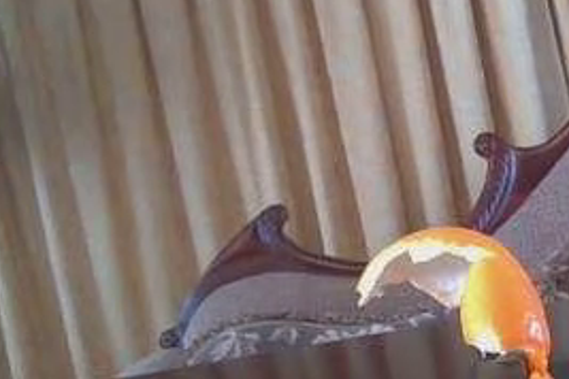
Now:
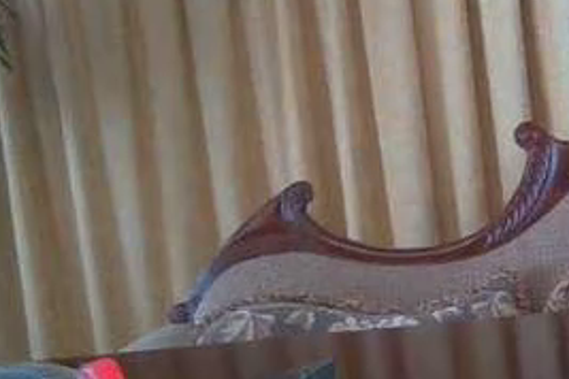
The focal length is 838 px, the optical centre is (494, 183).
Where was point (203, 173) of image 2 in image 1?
[180, 203]
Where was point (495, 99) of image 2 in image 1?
[455, 110]
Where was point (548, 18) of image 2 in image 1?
[500, 30]
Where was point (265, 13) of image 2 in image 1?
[228, 45]
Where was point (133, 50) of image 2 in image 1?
[103, 89]
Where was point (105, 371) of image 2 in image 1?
out of view
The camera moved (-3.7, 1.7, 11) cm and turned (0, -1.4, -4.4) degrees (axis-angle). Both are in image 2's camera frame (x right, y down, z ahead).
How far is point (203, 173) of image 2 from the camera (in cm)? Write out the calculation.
In image 1: (180, 203)
Lens distortion: small
With the camera's turn undone = (180, 203) rotated by (0, 1.4, 4.4) degrees = (203, 180)
Parallax in y = 180 - 173 = 7 px, too small to triangulate
Estimated depth ≈ 253.0 cm
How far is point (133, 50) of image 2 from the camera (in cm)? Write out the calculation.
In image 1: (103, 89)
Lens distortion: small
With the camera's turn undone = (103, 89) rotated by (0, 1.4, 4.4) degrees = (136, 61)
Parallax in y = 61 - 50 = 11 px
Pixels from centre = 61 - 183 = -122 px
Depth = (focal length · move down - pixels from centre · move ahead) / parallax = (838 · 1.7 - (-122) · 11) / 11 = (1424.6 - (-1342)) / 11 = 2766.6 / 11 = 251.5 cm
